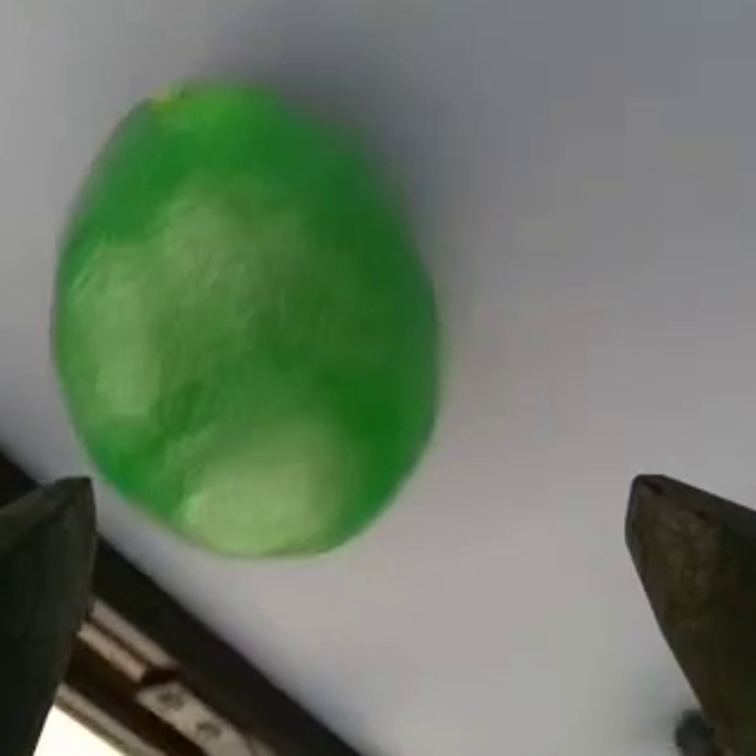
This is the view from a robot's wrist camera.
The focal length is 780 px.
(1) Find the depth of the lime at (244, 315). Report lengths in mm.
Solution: 111 millimeters
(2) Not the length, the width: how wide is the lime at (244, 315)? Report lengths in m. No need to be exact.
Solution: 0.06 meters
